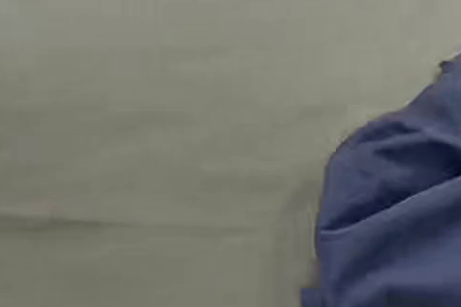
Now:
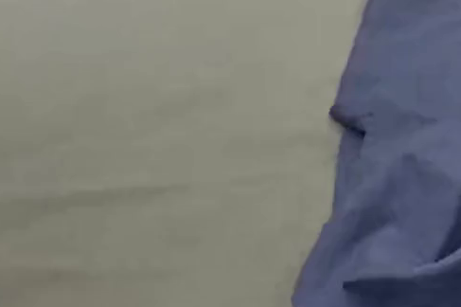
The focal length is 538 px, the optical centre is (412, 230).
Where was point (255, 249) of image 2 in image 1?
[193, 300]
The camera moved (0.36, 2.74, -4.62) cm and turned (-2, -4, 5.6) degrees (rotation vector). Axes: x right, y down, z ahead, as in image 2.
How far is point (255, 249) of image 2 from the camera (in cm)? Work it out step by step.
In image 1: (193, 300)
Lens distortion: too large to triangulate
Estimated depth ≈ 33.8 cm
